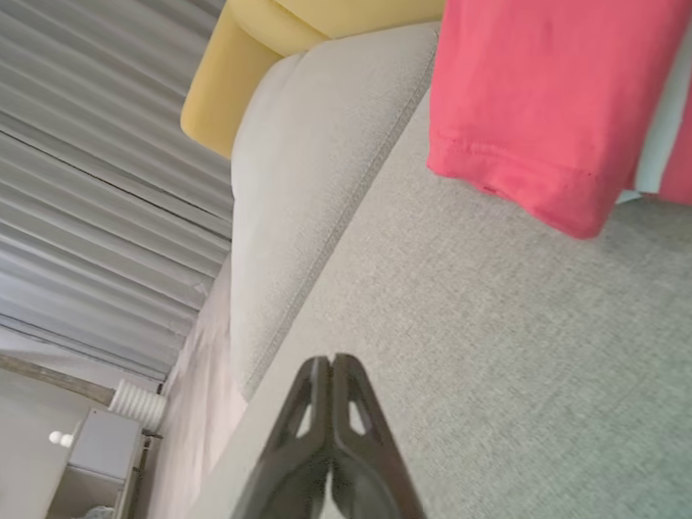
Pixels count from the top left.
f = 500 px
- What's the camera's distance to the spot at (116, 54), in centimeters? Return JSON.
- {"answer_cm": 331.5}
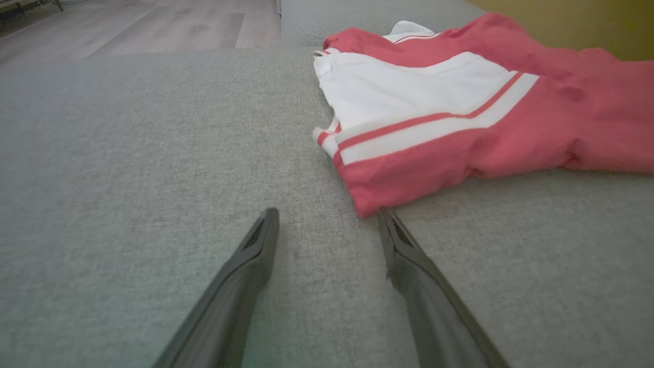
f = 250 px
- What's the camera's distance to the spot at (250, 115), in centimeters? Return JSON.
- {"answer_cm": 15.6}
